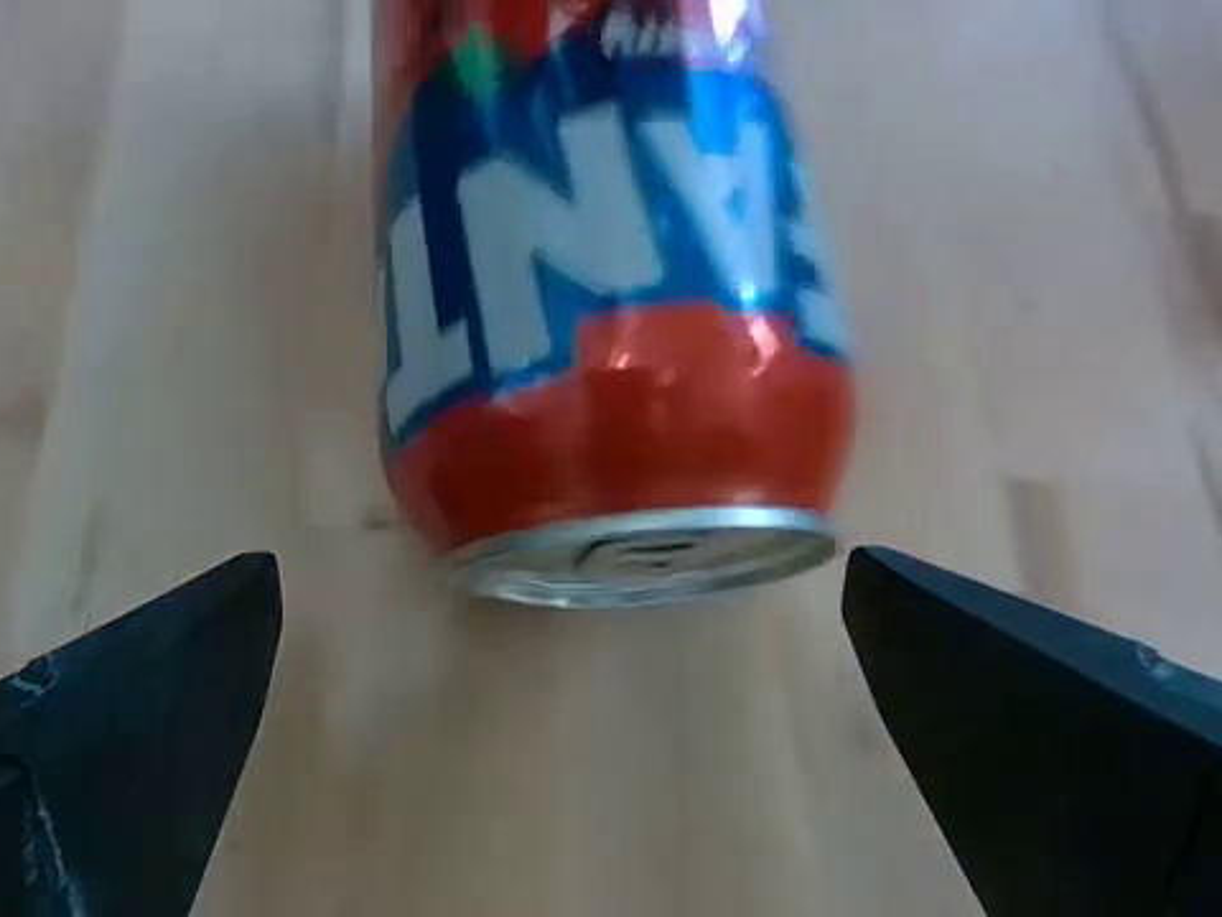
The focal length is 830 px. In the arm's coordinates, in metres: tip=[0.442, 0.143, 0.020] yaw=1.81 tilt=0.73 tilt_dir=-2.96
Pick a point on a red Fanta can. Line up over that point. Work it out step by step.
Red Fanta can: at (619, 390)
Where the gripper would land: (583, 598)
Offset right in the image ≈ 0.000 m
Offset up in the image ≈ 0.018 m
Image right, in the arm's axes = (cos(yaw), sin(yaw)) = (cos(1.81), sin(1.81)) = (-0.237, 0.972)
Image up, in the arm's axes = (-sin(yaw), cos(yaw)) = (-0.972, -0.237)
Move = offset right * image right + offset up * image up = 0.000 * (-0.237, 0.972) + 0.018 * (-0.972, -0.237) = (-0.017, -0.004) m
Goal = tip + move = (0.442, 0.143) + (-0.017, -0.004) = (0.425, 0.139) m
Distance to move = sqrt((-0.017)^2 + (-0.004)^2) = 0.017 m
Lined up before the move (within 0.02 m)? 0.017 < 0.02, so yes
